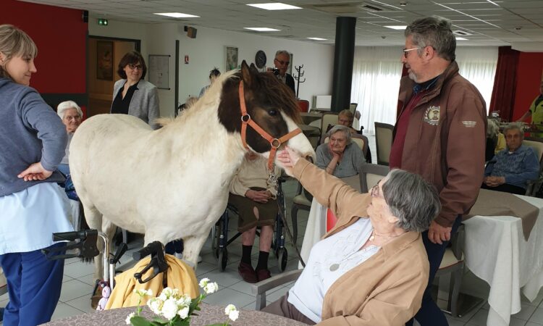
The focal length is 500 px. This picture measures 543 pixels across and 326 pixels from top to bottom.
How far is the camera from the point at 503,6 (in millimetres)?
7754

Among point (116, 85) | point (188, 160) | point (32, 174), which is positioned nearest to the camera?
point (32, 174)

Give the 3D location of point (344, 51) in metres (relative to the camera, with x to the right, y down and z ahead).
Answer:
(1.43, -2.18, 9.83)

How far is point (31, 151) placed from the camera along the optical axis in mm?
2023

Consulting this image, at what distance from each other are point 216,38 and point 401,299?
12.6 meters

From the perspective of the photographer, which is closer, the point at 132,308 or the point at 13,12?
the point at 132,308

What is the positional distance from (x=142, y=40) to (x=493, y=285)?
1154cm

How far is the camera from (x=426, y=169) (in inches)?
87.0

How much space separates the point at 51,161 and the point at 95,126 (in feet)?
3.95

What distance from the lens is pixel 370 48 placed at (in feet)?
59.2

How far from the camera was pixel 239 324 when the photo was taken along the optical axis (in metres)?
1.55

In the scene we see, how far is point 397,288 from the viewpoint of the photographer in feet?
5.49

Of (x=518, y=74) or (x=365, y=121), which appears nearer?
(x=518, y=74)

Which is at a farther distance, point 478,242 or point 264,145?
point 478,242

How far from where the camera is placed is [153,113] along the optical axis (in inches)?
171

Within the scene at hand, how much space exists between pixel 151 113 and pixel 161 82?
8.82 metres

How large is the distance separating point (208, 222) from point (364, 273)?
103cm

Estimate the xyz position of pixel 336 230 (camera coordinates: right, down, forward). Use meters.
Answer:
(0.26, 0.27, 2.05)

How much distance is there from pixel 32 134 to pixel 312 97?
53.5 ft

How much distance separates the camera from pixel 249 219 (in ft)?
12.8

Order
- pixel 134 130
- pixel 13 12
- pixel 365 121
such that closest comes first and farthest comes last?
pixel 134 130 < pixel 13 12 < pixel 365 121

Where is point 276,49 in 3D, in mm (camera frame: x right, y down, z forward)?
(148, -3555, 15836)

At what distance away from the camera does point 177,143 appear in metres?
2.50
